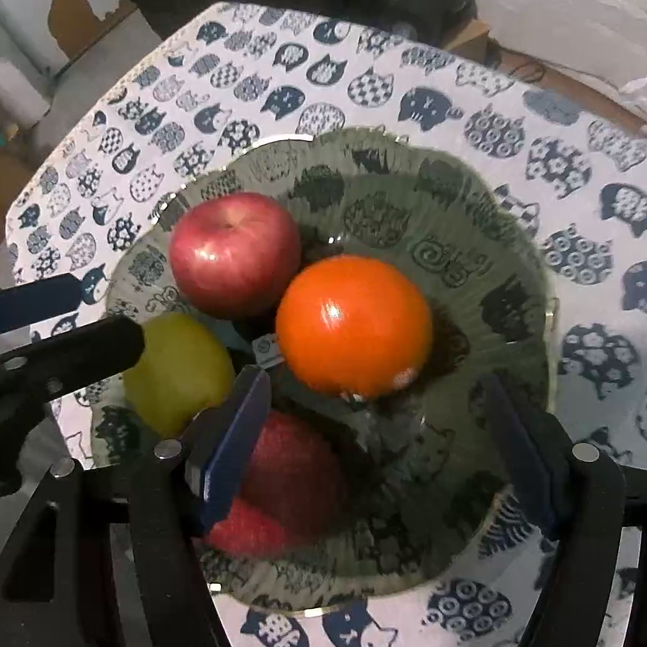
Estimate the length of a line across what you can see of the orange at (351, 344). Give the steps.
Actual size: about 5.6 cm
Edge pixels: (346, 393), (362, 256)
Size in the image = sqrt((362 - 346)^2 + (393 - 256)^2) = 138 px
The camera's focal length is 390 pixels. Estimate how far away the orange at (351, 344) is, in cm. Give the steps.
Distance = focal length * actual size / size in the image = 390 * 5.6 / 138 = 15.8 cm
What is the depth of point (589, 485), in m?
0.061
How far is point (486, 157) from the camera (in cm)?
23.1
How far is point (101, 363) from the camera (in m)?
0.096
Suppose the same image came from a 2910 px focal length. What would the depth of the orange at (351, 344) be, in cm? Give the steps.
Distance = focal length * actual size / size in the image = 2910 * 5.6 / 138 = 118.1 cm
